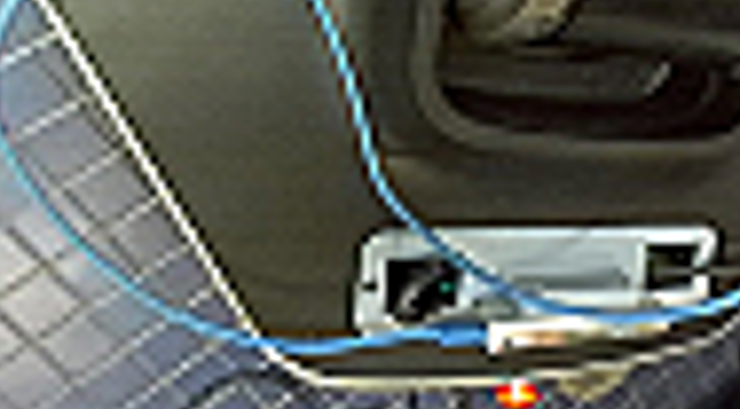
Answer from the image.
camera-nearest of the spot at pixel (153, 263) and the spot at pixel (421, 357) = The spot at pixel (421, 357).
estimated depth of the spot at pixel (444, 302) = 34cm.
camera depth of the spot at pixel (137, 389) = 71cm.
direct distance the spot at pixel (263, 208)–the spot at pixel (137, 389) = 46cm.
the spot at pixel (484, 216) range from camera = 35cm.
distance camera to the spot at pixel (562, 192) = 36cm.
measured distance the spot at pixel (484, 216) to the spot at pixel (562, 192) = 5cm.
